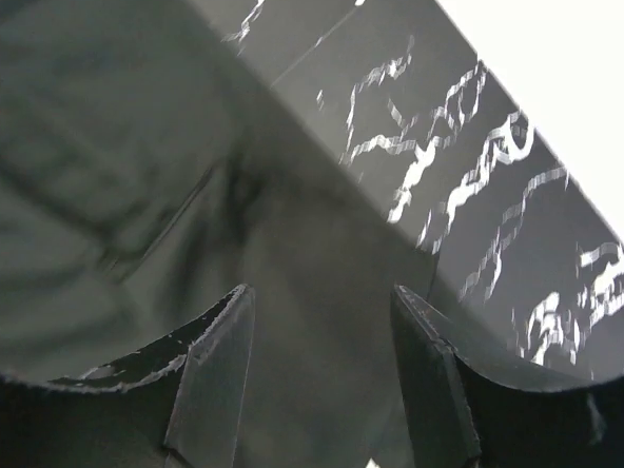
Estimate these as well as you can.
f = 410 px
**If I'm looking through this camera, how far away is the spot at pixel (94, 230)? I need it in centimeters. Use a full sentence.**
From the viewpoint of this photo, the spot at pixel (94, 230) is 20.3 cm away.

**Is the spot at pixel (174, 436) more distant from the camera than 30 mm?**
Yep

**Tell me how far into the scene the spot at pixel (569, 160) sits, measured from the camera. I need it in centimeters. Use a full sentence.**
From the lens, the spot at pixel (569, 160) is about 28.2 cm away.

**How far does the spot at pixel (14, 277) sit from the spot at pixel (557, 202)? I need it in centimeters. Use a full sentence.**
Measured point to point, the spot at pixel (557, 202) and the spot at pixel (14, 277) are 32.4 cm apart.

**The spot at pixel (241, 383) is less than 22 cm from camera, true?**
Yep

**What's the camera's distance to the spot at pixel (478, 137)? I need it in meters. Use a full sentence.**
The camera sees the spot at pixel (478, 137) at a depth of 0.263 m.

